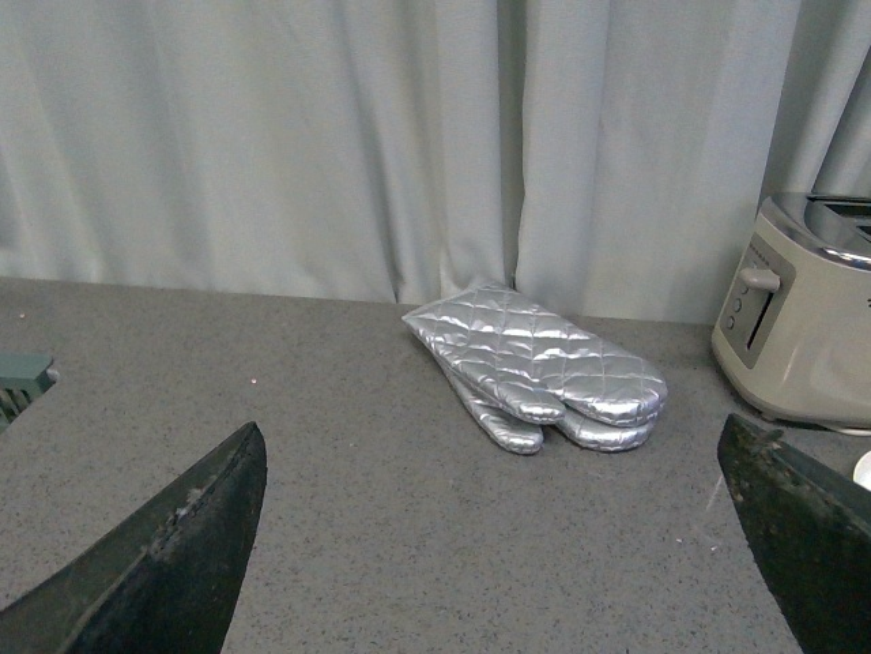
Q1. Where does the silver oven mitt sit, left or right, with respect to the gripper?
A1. Right.

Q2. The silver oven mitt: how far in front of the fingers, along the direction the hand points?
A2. 0.370 m.

